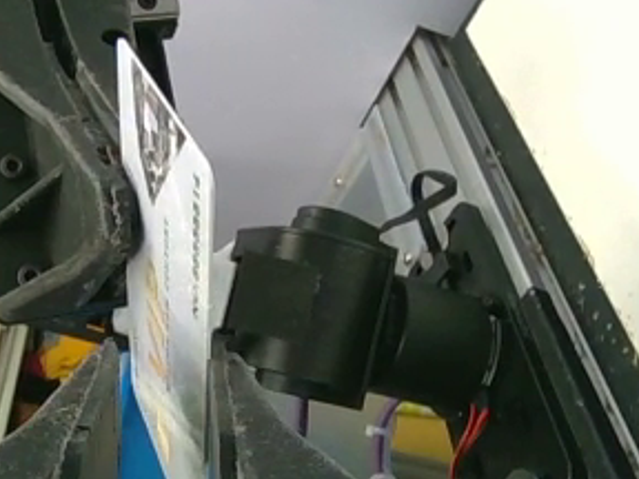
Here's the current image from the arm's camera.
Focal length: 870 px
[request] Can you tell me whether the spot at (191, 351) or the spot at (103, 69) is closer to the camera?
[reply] spot at (191, 351)
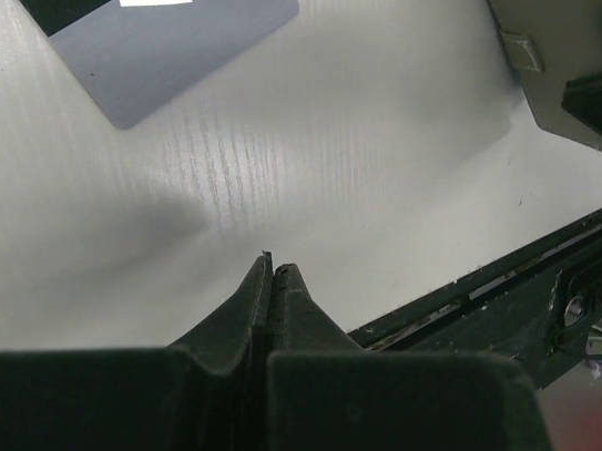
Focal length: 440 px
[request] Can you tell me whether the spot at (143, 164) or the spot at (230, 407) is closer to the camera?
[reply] spot at (230, 407)
